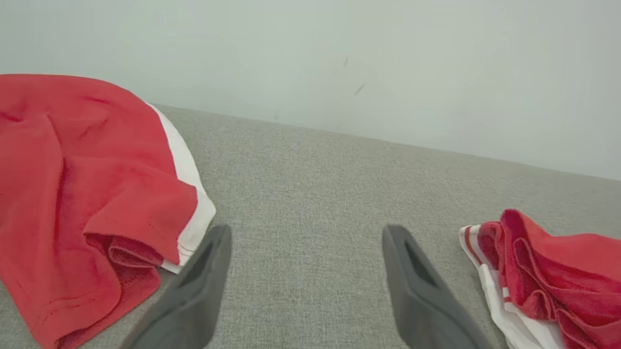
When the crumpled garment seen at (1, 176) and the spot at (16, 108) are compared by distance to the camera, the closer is the crumpled garment seen at (1, 176).
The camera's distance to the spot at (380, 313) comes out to 0.225 meters.
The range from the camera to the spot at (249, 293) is 0.216 meters.
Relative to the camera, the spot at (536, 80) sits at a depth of 0.601 meters.
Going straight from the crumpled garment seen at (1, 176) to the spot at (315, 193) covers 0.210 meters.
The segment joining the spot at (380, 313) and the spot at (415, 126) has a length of 0.452 meters.
